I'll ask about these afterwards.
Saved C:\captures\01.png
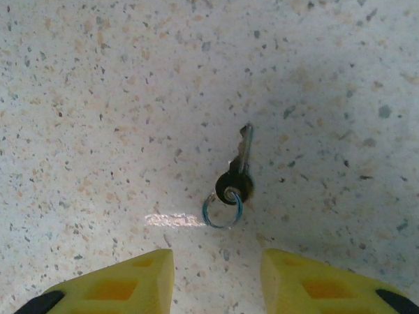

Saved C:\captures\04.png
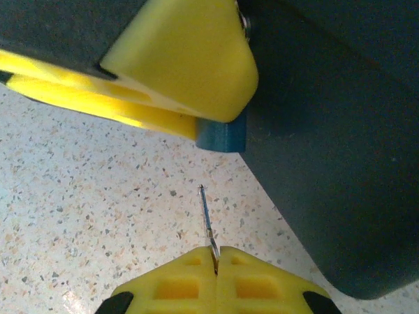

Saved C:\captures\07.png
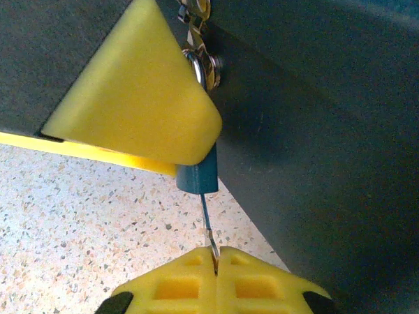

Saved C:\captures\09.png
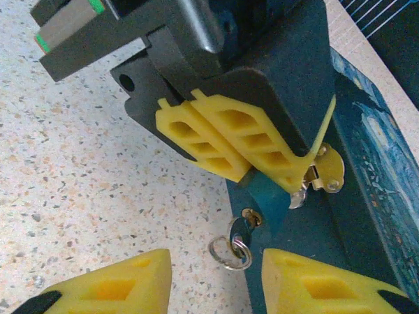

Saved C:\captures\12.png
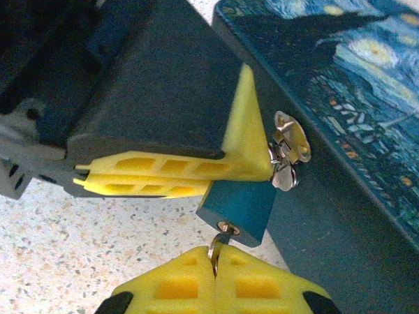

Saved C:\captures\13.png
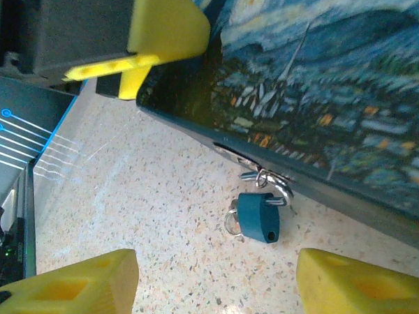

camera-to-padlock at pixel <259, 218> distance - 5.1 inches
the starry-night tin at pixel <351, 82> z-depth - 2.5 inches
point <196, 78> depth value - 4.7 inches
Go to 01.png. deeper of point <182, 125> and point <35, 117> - Point <35, 117>
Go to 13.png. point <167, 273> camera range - 7.4 inches
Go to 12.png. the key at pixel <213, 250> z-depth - 3.4 inches
